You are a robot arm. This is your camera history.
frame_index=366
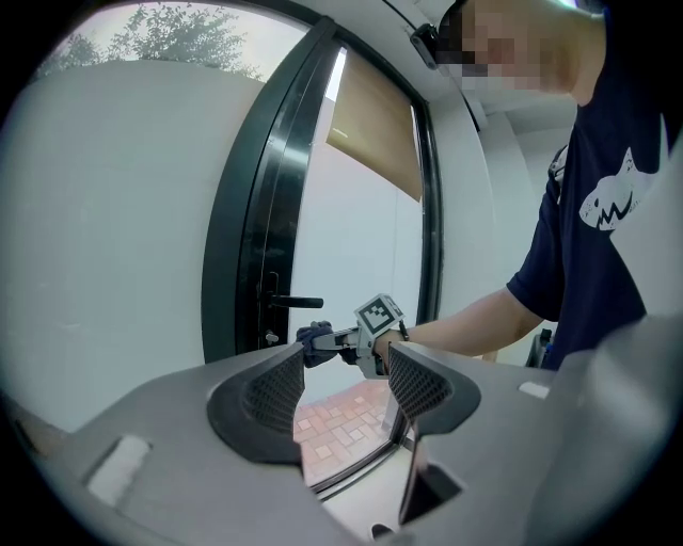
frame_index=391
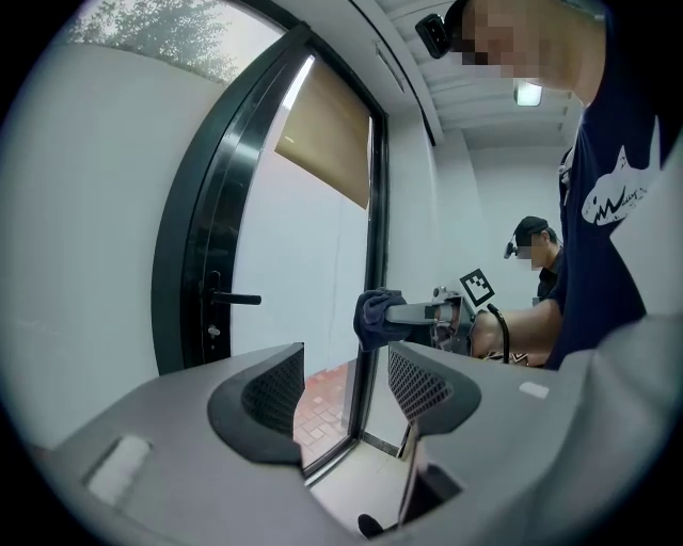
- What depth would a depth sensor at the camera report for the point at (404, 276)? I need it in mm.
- 911 mm
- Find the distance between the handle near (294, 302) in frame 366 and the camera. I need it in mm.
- 334 mm
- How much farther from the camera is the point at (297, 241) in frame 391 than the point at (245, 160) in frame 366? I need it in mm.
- 303 mm
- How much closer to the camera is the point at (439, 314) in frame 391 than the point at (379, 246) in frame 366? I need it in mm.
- 381 mm
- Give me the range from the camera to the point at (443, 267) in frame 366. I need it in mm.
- 816 mm
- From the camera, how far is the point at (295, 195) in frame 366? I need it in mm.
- 366 mm
